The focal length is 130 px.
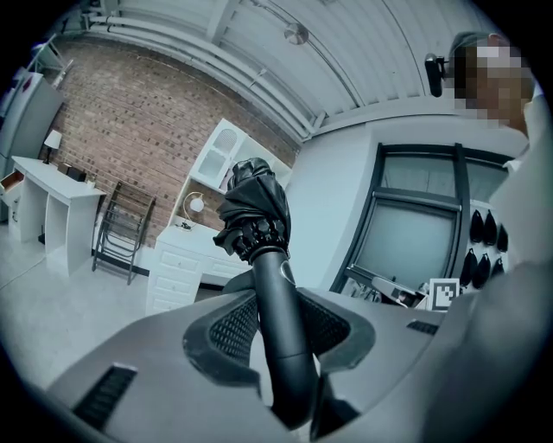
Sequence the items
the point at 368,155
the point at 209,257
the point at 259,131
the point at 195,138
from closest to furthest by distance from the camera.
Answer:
the point at 209,257
the point at 368,155
the point at 195,138
the point at 259,131

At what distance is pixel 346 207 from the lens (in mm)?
1074

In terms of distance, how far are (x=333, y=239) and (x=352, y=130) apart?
1.410 meters

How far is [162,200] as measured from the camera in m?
1.161

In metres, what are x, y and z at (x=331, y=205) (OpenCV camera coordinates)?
(0.536, -0.169, 1.211)

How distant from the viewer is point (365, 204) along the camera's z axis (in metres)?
1.166

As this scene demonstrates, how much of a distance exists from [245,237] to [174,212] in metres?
1.295

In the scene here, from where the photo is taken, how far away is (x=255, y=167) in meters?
0.138

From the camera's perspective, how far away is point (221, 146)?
111.8 cm

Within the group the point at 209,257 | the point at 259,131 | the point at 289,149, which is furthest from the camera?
the point at 289,149

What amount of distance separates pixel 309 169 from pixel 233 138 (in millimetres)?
1029

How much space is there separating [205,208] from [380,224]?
1.915 metres

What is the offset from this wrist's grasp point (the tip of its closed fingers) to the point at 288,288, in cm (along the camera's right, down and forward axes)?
(0.2, 0.0, -1.0)

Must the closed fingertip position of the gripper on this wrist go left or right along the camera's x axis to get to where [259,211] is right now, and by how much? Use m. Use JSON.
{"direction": "left", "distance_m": 0.024}

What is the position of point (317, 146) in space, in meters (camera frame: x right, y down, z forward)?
(0.608, -1.125, 1.722)

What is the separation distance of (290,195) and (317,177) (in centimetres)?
43.5

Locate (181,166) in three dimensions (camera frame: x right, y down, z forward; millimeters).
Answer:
(-1045, -625, 1200)

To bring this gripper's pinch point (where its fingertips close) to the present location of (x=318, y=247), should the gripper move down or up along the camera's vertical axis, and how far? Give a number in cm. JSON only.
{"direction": "down", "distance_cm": 17.5}

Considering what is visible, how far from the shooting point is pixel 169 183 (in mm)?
1168

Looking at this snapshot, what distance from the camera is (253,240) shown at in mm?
117

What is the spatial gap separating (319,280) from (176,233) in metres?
1.293

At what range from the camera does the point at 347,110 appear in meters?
1.291

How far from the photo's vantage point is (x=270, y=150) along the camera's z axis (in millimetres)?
1739

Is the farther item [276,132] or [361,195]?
[276,132]

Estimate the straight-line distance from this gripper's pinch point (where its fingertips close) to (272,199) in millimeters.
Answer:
79

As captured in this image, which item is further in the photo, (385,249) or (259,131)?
(259,131)

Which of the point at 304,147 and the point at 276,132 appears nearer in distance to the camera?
the point at 276,132
